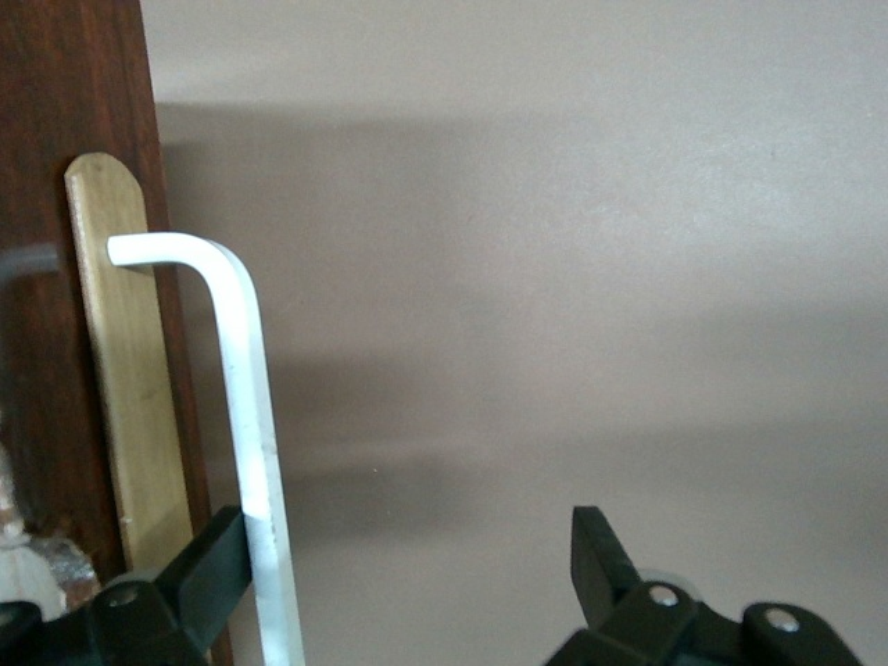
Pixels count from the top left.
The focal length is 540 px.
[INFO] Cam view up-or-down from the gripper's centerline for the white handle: up
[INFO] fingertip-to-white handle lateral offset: left 45 mm
